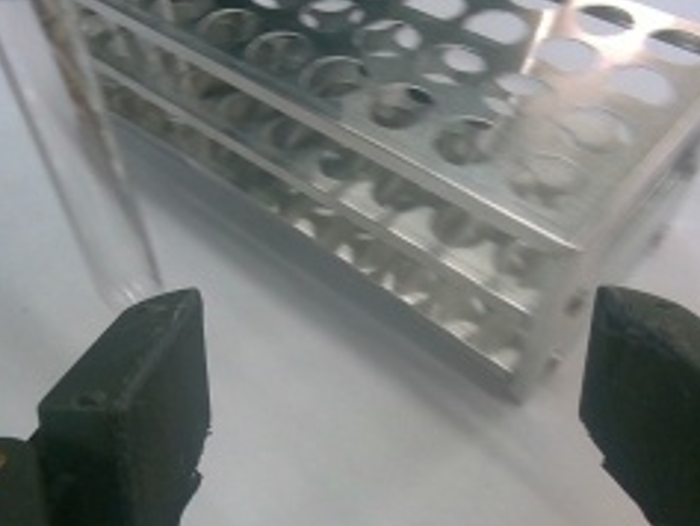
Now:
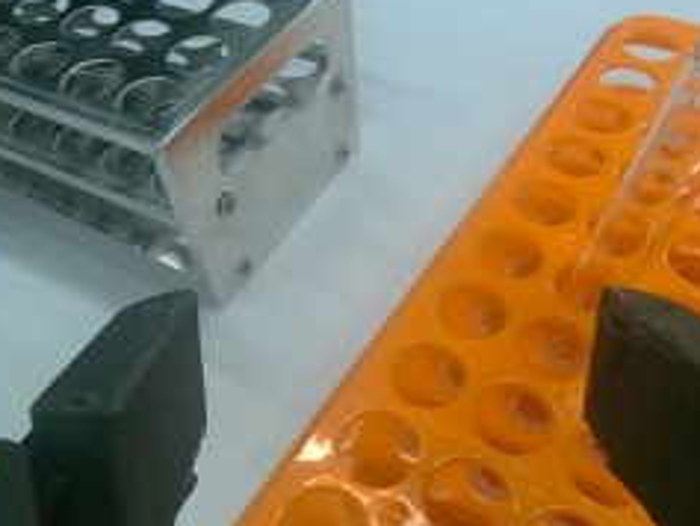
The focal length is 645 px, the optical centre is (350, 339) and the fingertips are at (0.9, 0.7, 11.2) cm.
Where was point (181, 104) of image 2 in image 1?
[582, 193]
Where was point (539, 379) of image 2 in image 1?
out of view
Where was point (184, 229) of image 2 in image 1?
[534, 325]
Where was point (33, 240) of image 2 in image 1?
[299, 280]
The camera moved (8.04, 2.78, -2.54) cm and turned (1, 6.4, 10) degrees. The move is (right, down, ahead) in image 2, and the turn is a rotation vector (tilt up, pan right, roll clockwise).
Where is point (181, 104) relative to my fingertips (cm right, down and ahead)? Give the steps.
Match in image 1: (582, 193)
Lens distortion: small
Corrected for the turn = (582, 193) rotated by (-1, -6.4, -10) degrees = (477, 178)
Disparity in x = 477 − 181 = 296 px
Pixels from centre = 477 − 350 = 127 px
Depth = (focal length × move right − pixels from centre × move ahead) / disparity = (645 × 8.04 − 127 × (-2.54)) / 296 = (5185.8 − (-322.58)) / 296 = 5508.38 / 296 = 18.6 cm
Right of the camera = (x − centre x) × depth / focal length = (181 − 350) × 18.6 / 645 = -4.9 cm
Down from the camera = (y − centre y) × depth / focal length = (104 − 339) × 18.6 / 645 = -6.8 cm
From the fingertips = (right, down, depth) − fingertips = (-4.9, -6.8, 18.6) − (0.9, 0.7, 11.2) = (-5.8, -7.5, 7.4) cm
Would closing now pinch that exact spot? no
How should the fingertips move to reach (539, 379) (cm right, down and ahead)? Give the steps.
Match in image 1: out of view, so can't triangulate
Estimated depth ≈ 15.2 cm
Right of the camera = (x − centre x) × depth / focal length = (539 − 350) × 15.2 / 645 = 4.5 cm
Down from the camera = (y − centre y) × depth / focal length = (379 − 339) × 15.2 / 645 = 0.9 cm
From the fingertips = (right, down, depth) − fingertips = (4.5, 0.9, 15.2) − (0.9, 0.7, 11.2) = (3.6, 0.2, 4.0) cm
Would closing now pinch that exact spot? no
